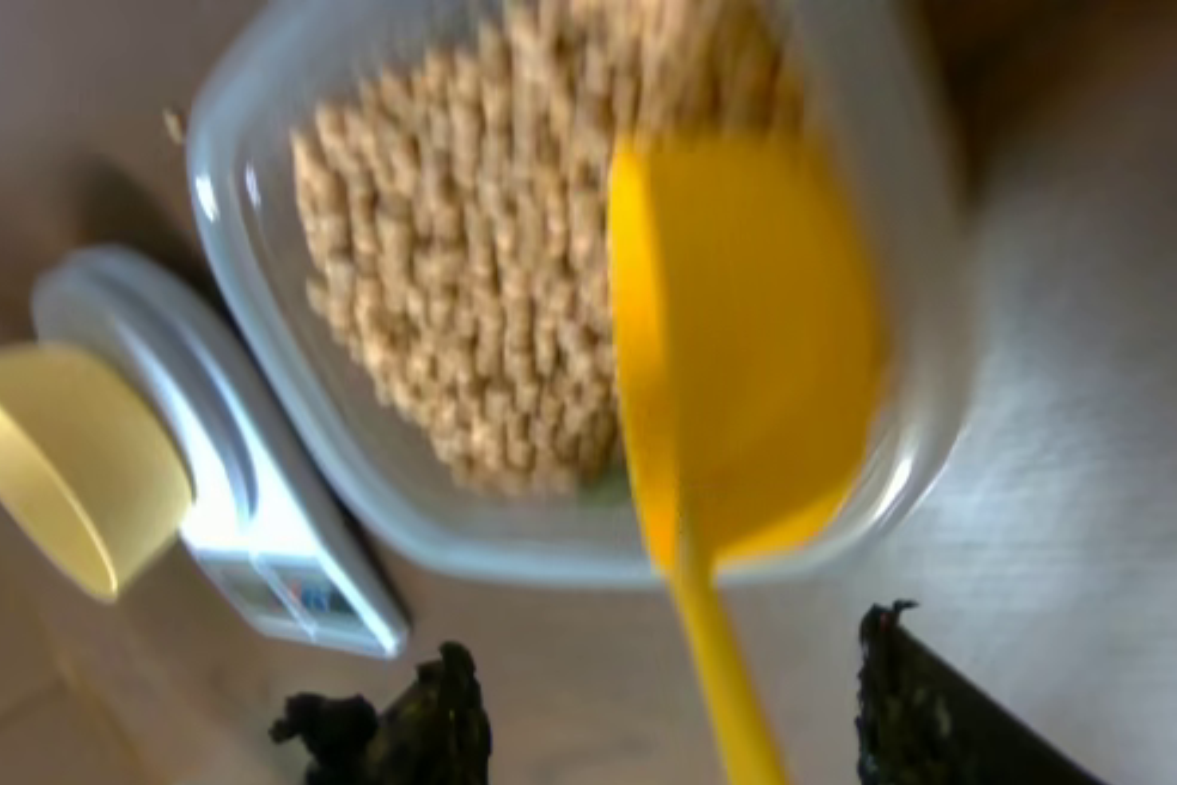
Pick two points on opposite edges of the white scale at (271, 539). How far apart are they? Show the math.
Actual size ≈ 22.6 cm
Edge pixels: (77, 251), (360, 652)
Size in the image = √((360 - 77)² + (652 - 251)²) = 491 px
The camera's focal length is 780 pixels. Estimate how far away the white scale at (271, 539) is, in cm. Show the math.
Depth = focal length · actual size / size in the image = 780 · 22.6 / 491 = 35.9 cm
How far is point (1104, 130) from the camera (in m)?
0.138
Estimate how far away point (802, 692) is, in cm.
25.4
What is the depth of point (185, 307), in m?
0.323
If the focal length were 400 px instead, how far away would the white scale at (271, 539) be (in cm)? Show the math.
Depth = focal length · actual size / size in the image = 400 · 22.6 / 491 = 18.4 cm
